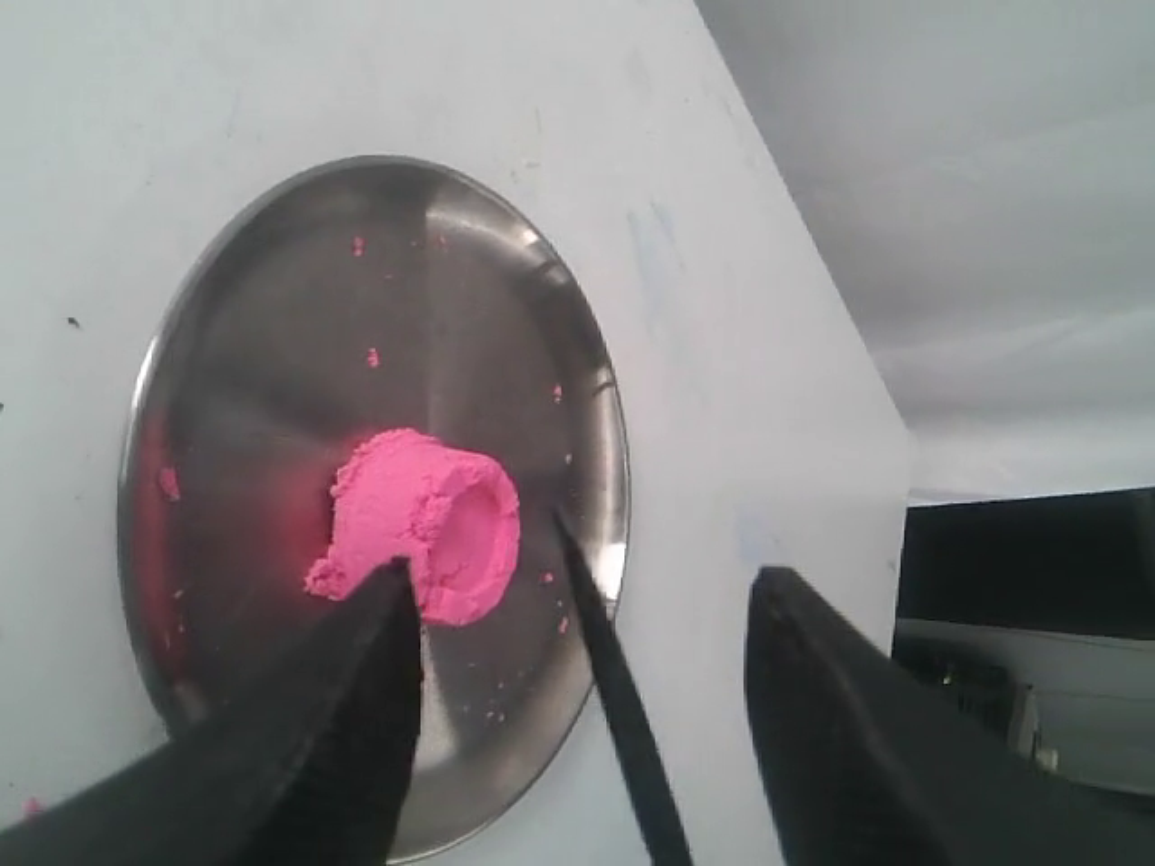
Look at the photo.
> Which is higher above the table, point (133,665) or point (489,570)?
point (489,570)
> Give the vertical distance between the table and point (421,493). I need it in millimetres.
38
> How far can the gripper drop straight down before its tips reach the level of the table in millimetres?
186
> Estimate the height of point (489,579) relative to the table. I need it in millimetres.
38
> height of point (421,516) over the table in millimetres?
40
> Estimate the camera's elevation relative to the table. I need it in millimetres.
254
